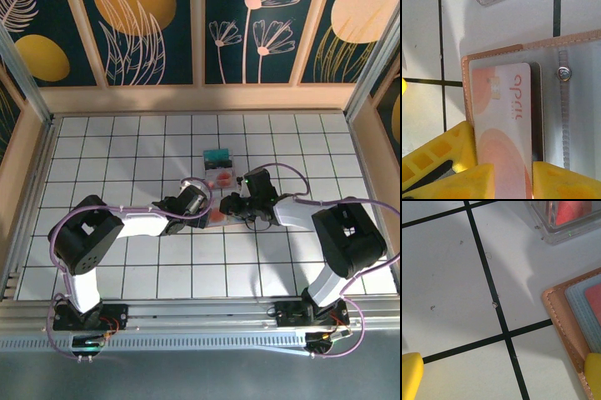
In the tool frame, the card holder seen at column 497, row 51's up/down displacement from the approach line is 3.6cm up.
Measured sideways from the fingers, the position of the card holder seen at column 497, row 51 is 0.8cm left.
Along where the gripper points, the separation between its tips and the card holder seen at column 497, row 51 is 6.1cm.
